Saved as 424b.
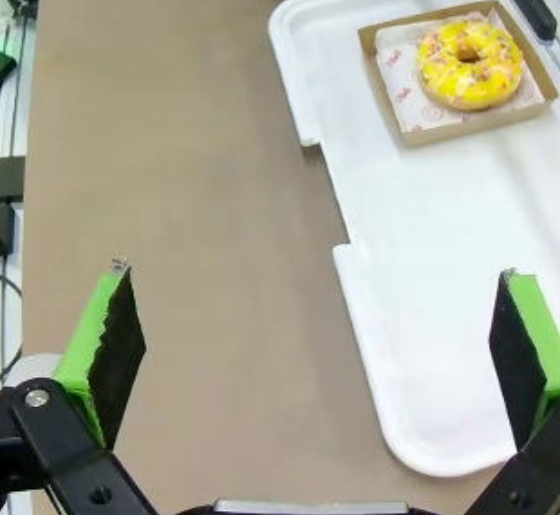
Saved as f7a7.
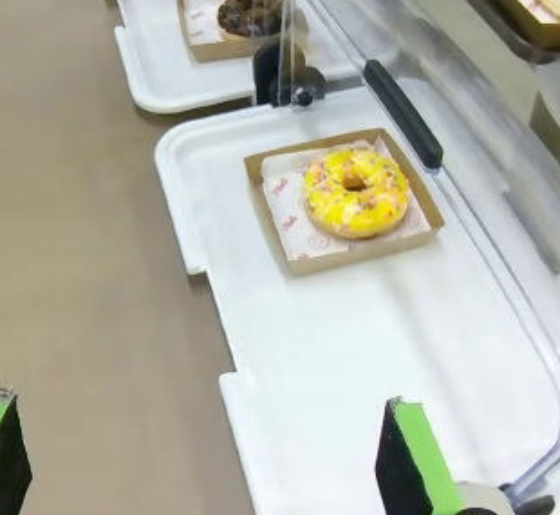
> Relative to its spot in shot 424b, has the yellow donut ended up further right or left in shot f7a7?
Left
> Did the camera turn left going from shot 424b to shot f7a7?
No
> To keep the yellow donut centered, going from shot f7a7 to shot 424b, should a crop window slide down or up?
Up
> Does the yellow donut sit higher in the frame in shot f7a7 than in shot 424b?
No
